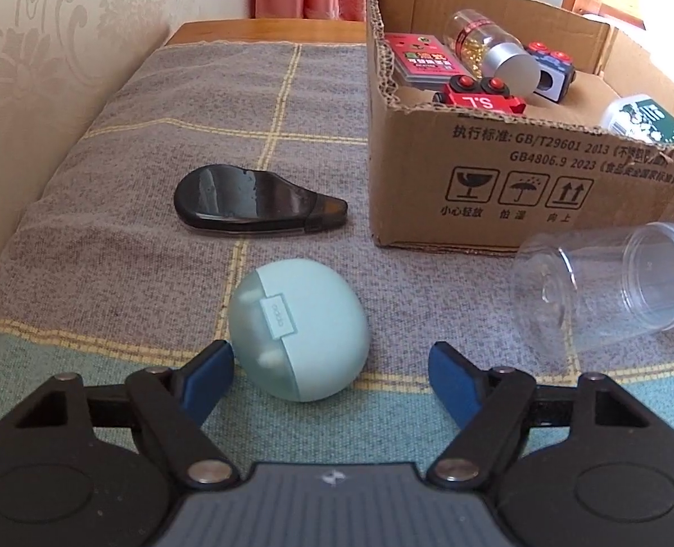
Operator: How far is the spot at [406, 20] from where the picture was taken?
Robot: Approximately 12.7 inches.
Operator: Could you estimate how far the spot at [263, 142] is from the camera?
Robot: Approximately 9.8 inches.
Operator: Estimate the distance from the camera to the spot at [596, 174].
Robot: Approximately 6.2 inches.
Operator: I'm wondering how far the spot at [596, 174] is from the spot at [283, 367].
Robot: Approximately 6.1 inches.
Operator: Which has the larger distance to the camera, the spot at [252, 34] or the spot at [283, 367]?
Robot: The spot at [252, 34].
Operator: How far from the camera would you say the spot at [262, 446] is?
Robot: Approximately 5.7 inches.
